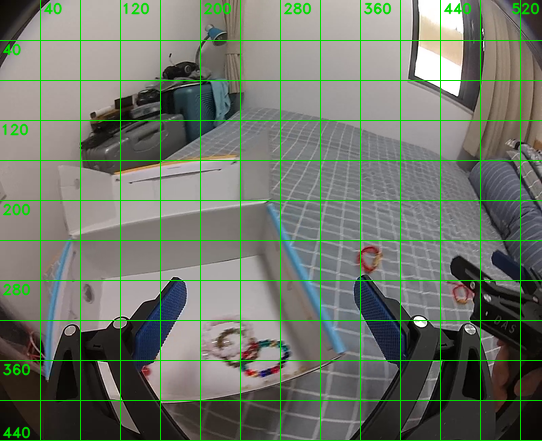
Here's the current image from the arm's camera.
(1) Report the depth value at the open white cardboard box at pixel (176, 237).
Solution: 29.3cm
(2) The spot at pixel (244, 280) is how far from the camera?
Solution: 33.8cm
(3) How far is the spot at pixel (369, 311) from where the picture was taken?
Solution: 9.1cm
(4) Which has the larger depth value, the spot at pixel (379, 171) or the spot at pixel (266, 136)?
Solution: the spot at pixel (379, 171)
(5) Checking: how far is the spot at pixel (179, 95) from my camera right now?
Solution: 76.2cm
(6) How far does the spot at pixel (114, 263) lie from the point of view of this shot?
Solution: 28.2cm
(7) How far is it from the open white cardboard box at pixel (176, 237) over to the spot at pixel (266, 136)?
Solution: 20.7cm
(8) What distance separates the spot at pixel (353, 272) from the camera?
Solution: 36.2cm
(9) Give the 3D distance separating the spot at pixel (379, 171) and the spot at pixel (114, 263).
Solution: 89.7cm
